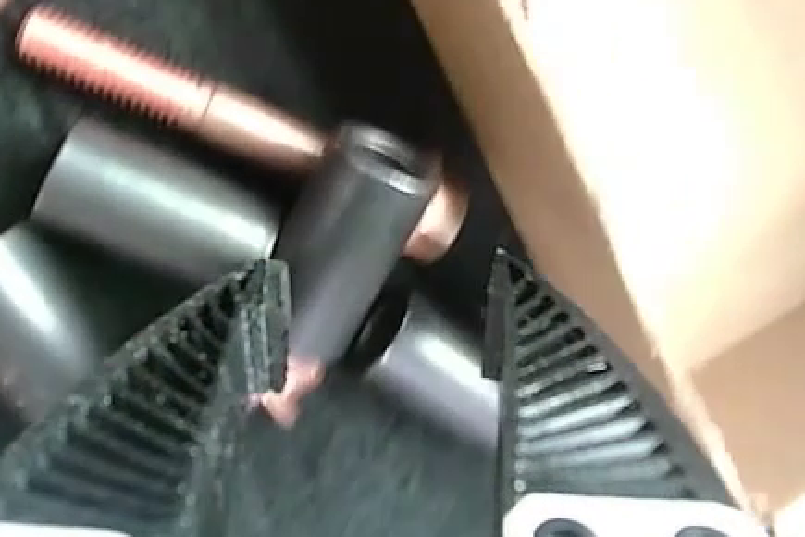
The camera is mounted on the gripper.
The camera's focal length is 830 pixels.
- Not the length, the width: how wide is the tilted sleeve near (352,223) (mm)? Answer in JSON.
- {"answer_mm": 17}
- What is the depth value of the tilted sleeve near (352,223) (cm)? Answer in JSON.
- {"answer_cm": 11.6}
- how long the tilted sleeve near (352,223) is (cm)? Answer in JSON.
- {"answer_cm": 3.3}
